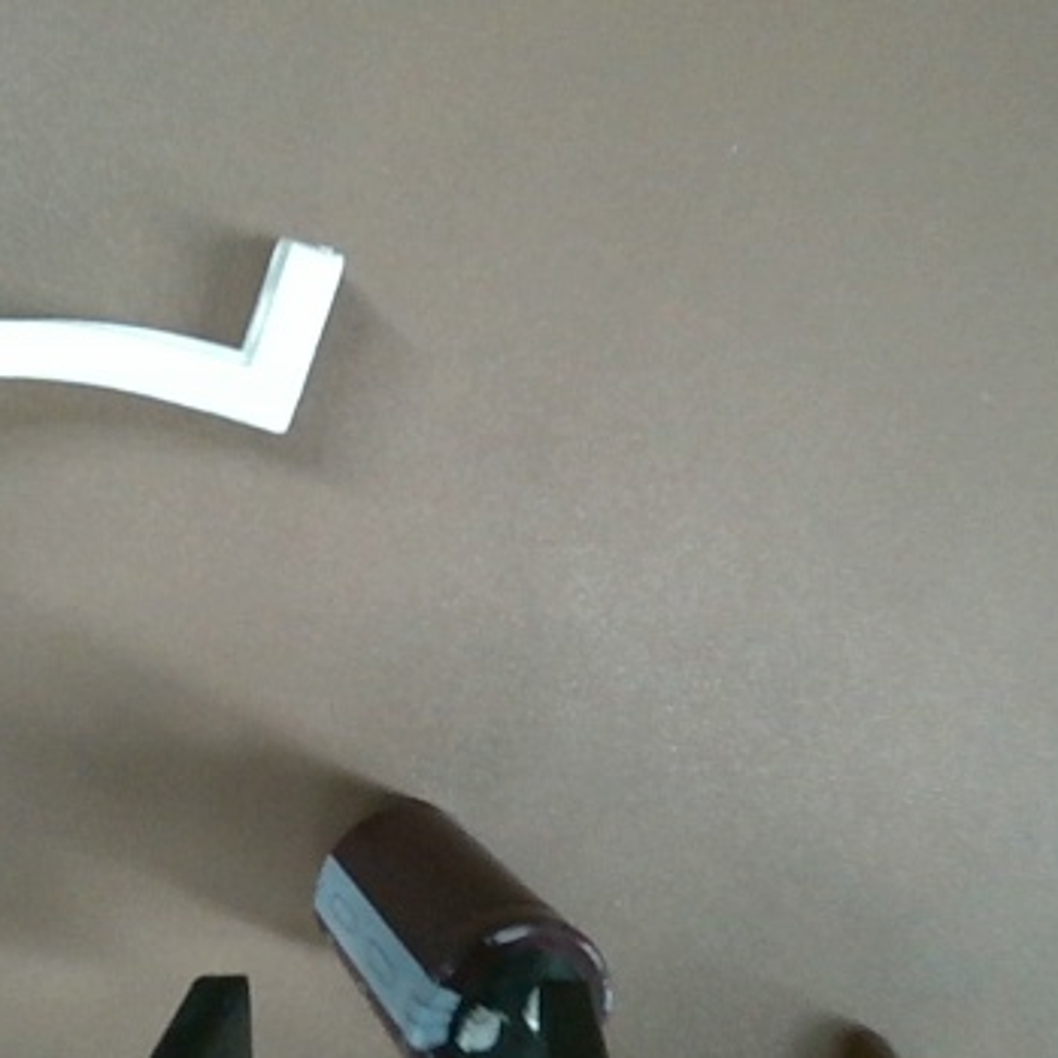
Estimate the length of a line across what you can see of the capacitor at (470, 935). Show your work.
Real size ~ 2.8 cm
Opposite edges: (388, 1031), (519, 880)
Size in the image = sqrt((519 - 388)**2 + (1031 - 880)**2) = 200 px
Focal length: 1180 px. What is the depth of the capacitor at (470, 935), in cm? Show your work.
Distance from the camera = focal length * real size / size in the image = 1180 * 2.8 / 200 = 16.5 cm
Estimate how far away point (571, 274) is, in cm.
18.7
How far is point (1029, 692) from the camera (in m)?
0.225
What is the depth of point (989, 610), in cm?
22.0
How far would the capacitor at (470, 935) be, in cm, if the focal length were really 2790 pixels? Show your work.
Distance from the camera = focal length * real size / size in the image = 2790 * 2.8 / 200 = 39.1 cm
